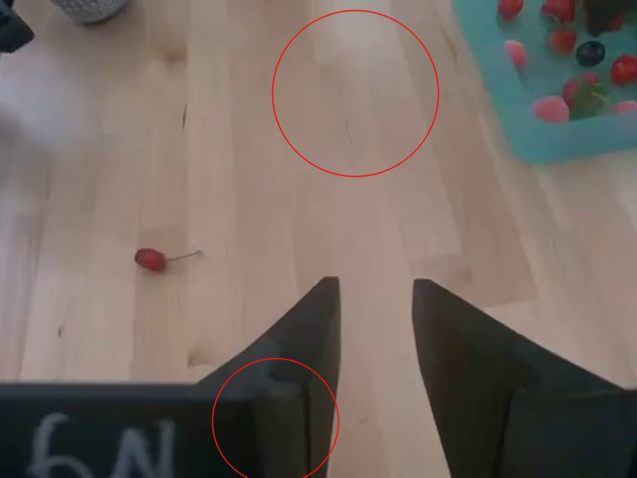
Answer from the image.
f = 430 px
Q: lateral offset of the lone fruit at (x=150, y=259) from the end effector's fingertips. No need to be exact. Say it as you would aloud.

Left one hundred sixty-two millimetres.

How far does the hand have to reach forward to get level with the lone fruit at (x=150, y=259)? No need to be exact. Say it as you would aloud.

Two hundred thirty-four millimetres.

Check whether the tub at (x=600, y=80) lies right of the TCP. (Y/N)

Y.

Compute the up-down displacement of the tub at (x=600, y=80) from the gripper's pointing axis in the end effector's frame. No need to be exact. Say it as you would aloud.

Up fifty-four millimetres.

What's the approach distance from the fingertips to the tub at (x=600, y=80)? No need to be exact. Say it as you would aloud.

Three hundred forty millimetres.

